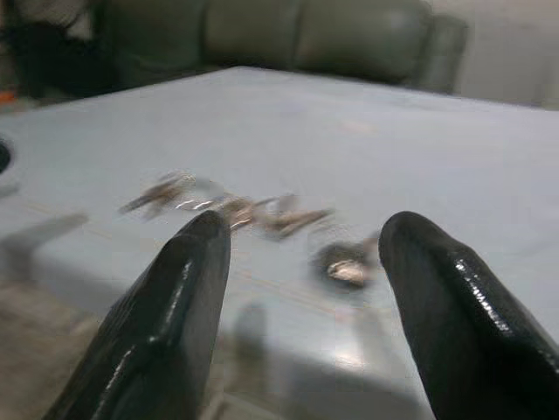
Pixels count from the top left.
1. Could you figure out which of the surface at (251, 331) and the surface at (292, 250) is farther away?
The surface at (292, 250)
2. In this picture, how far from the camera is the surface at (258, 261)? No need to be exact.
219 mm
3. What depth would a depth sensor at the camera report for the surface at (113, 319)? No need to be exact.
61 mm
4. Tell me the distance from the camera to the surface at (361, 390). No need to be exact.
155 mm
5. Which of the surface at (459, 314) and the surface at (153, 211) is at the front, depth-wise?
The surface at (459, 314)
